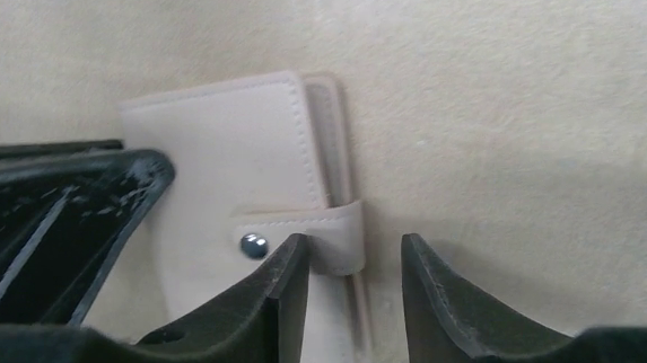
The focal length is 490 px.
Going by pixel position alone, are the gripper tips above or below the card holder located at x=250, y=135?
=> The gripper tips appear below the card holder located at x=250, y=135 in the picture.
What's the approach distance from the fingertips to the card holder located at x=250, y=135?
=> About 2.9 centimetres.
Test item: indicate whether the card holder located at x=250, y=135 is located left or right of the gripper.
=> My answer: left.
